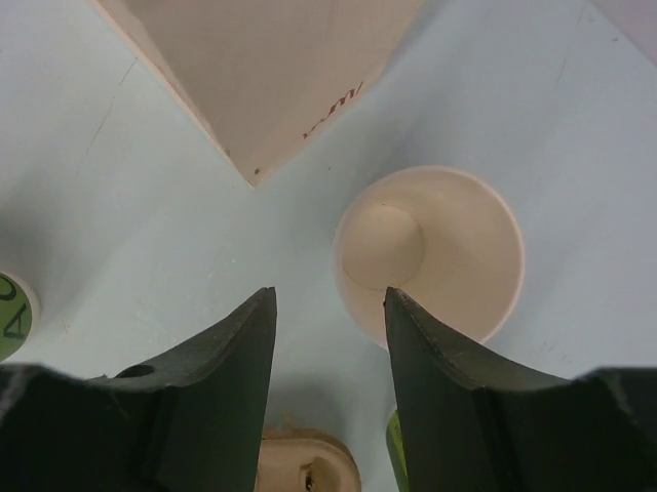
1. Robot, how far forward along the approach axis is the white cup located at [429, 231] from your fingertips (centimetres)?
~10.5 centimetres.
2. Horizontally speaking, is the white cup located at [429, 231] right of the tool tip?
Yes.
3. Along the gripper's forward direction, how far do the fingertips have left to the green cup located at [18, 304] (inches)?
~2.0 inches.
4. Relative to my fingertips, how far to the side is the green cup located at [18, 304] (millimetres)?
201 millimetres to the left.
